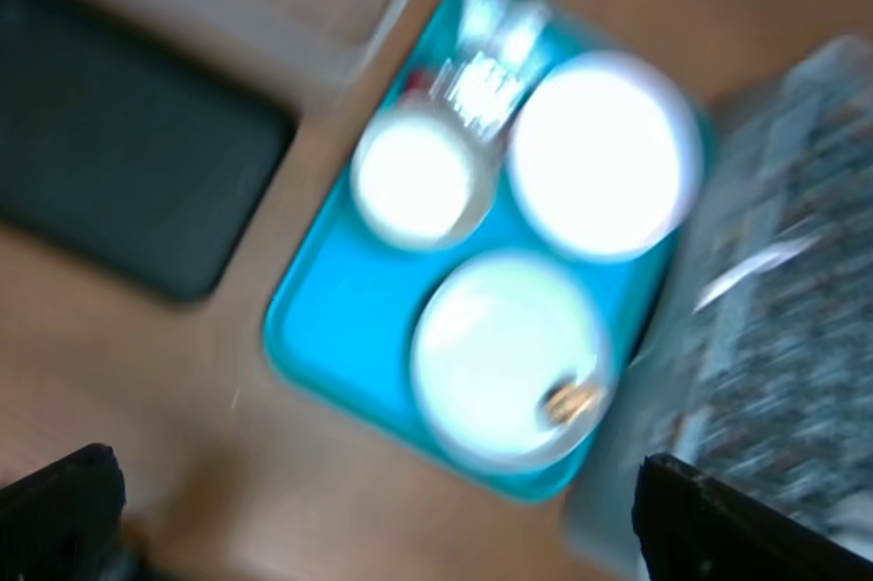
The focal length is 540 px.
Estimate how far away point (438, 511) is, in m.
0.457
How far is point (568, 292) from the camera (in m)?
0.497
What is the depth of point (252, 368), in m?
0.438
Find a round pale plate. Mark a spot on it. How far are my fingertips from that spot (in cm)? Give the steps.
Where the fingertips would meet: pixel (374, 474), depth ≈ 9.5 cm
Round pale plate: pixel (508, 332), depth ≈ 48.3 cm
Ahead = object depth − fingertip depth = 48.3 − 9.5 = 38.8 cm
Right of the fingertips ≈ 11.6 cm
Down from the fingertips ≈ 1.0 cm
Distance = √(ahead² + right² + down²) = √(38.8² + 11.6² + 1.0²) = 40.5 cm
